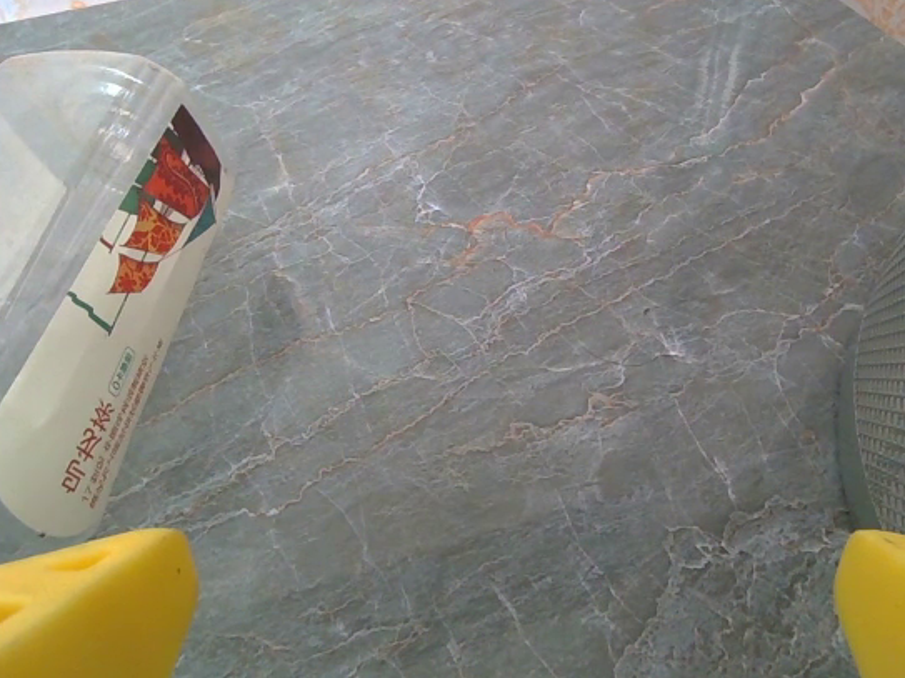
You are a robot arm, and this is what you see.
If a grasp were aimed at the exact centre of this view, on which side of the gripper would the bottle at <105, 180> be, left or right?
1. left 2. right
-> 1
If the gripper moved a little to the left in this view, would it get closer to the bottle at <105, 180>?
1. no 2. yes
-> 2
